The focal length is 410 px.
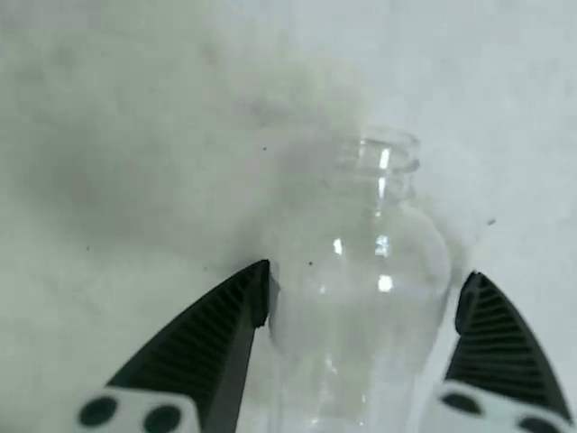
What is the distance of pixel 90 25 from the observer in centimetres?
10.9

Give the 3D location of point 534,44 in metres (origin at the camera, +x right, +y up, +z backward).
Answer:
(0.067, 0.049, -0.115)

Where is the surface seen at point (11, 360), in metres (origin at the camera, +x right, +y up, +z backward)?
(-0.110, -0.055, -0.156)

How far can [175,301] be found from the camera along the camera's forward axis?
5.68 inches

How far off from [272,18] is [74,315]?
0.399ft

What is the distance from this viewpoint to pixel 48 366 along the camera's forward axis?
0.16 m

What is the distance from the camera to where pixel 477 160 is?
12.7cm

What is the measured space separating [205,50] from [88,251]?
0.08m

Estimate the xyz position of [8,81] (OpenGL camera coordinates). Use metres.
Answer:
(-0.082, 0.038, -0.115)

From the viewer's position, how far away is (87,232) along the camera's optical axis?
13.4 cm

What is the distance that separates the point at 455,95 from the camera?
0.12 m

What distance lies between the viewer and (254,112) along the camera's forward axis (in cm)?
11.9

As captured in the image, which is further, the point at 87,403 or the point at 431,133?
the point at 431,133

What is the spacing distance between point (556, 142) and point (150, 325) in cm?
14.9

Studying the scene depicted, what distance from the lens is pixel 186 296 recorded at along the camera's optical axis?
0.14m

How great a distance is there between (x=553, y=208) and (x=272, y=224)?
9.2 centimetres

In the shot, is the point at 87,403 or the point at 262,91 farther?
the point at 262,91

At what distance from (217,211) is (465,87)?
0.08 meters

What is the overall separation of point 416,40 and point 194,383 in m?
0.10

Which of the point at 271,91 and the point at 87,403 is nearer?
the point at 87,403

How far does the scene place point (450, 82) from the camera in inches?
4.65
